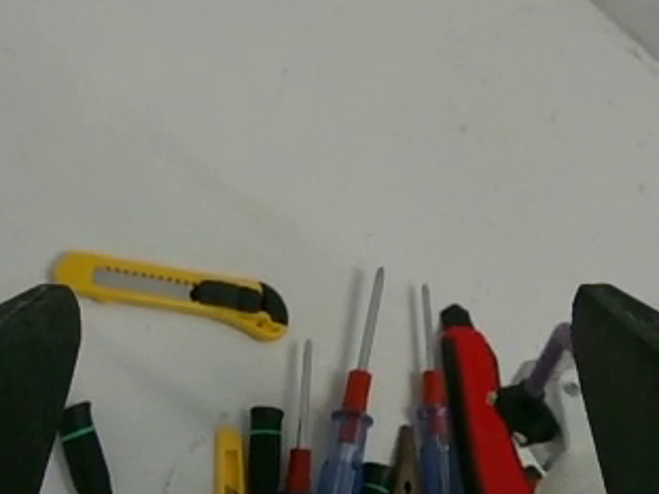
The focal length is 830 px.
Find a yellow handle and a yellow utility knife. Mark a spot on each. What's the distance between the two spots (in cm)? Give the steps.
Yellow handle: at (229, 469), depth ≈ 41.6 cm
Yellow utility knife: at (244, 304), depth ≈ 44.5 cm
Offset in the image plane ≈ 8.0 cm
Depth offset = 44.5 - 41.6 = 2.9 cm
Total distance = sqrt(offset in the image plane^2 + depth offset^2) = sqrt(8.0^2 + 2.9^2) = 8.5 cm
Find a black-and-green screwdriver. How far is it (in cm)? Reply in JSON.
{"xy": [83, 452], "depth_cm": 37.5}
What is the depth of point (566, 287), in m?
0.591
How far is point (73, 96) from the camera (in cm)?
46.0
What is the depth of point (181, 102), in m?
0.494
